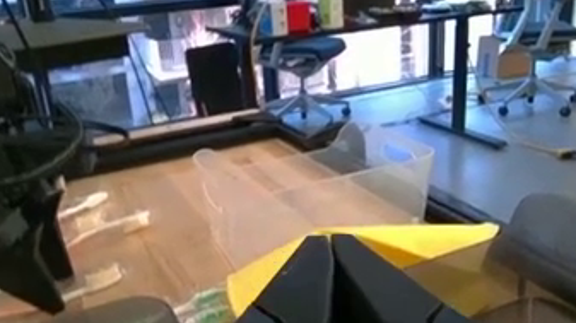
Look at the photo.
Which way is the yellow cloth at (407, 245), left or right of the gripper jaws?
Right
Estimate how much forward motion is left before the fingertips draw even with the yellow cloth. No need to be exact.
277 millimetres
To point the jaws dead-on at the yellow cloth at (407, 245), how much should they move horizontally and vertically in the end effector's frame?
Right: 84 millimetres and down: 154 millimetres
